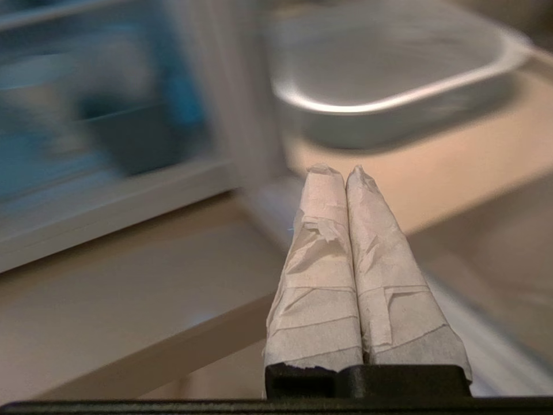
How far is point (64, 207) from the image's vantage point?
378mm

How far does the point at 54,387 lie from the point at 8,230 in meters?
0.149

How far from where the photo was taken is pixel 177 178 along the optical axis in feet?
1.282

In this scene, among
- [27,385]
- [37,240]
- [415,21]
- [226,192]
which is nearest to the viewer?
[27,385]

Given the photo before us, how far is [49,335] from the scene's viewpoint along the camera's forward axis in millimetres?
345

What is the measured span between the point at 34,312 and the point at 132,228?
4.47 inches

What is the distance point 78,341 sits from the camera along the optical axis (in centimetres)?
33.8

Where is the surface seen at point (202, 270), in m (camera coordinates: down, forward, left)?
(0.061, 0.373, 0.071)

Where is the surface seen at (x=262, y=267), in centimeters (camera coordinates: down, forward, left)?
(5.9, 36.7, 1.3)

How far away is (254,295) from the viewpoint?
34.9 cm

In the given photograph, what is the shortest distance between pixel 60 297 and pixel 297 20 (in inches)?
22.81

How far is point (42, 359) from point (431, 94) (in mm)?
501

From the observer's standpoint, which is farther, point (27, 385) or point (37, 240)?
point (37, 240)

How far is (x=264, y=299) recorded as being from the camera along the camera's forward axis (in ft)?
1.154

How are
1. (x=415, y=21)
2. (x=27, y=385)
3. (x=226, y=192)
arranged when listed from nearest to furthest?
(x=27, y=385), (x=226, y=192), (x=415, y=21)

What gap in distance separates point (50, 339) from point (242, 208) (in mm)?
210

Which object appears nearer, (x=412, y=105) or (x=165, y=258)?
(x=165, y=258)

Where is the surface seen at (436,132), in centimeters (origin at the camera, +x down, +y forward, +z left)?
(-9.8, 47.4, -21.0)

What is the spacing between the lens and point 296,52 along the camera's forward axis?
2.149 ft

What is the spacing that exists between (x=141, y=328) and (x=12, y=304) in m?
0.132

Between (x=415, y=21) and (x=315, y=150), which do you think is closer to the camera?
(x=315, y=150)

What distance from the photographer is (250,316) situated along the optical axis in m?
0.365

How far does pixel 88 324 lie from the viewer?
34.8 centimetres
